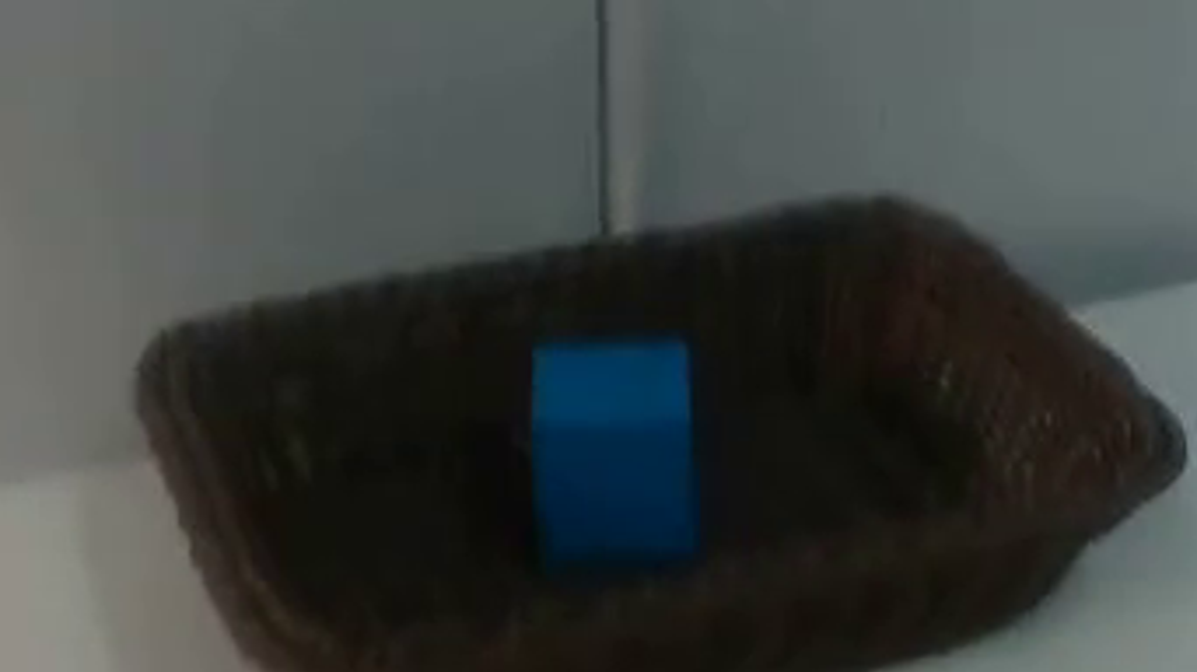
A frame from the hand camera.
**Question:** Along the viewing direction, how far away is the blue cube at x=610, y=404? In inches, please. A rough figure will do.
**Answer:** 26 inches.

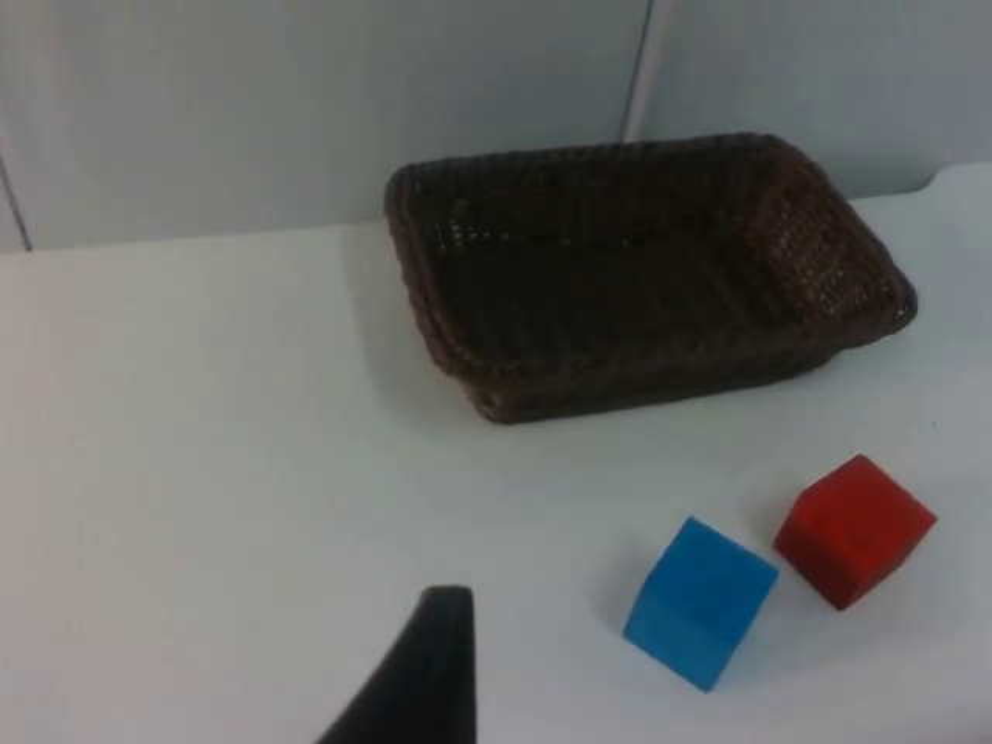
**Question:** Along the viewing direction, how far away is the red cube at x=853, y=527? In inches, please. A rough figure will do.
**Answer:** 18 inches.

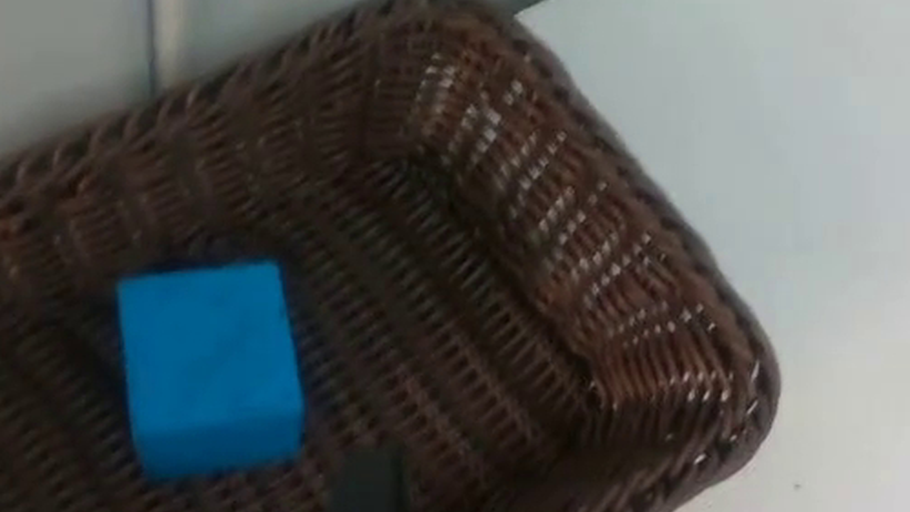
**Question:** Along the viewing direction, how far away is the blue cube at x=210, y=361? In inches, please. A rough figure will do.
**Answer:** 13 inches.

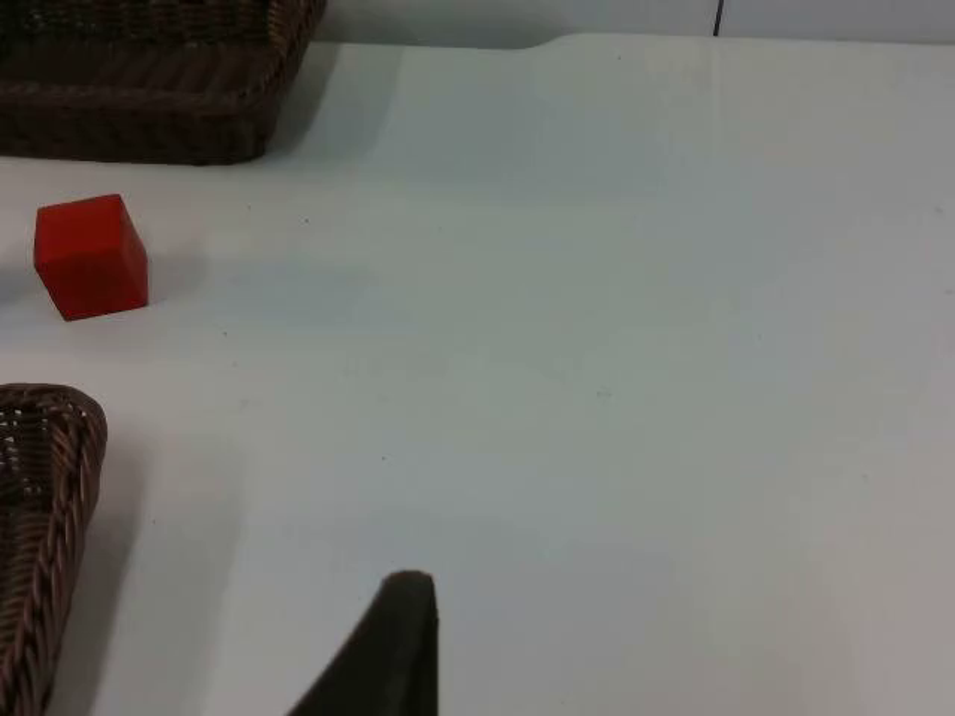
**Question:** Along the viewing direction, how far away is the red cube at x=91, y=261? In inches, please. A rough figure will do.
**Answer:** 20 inches.

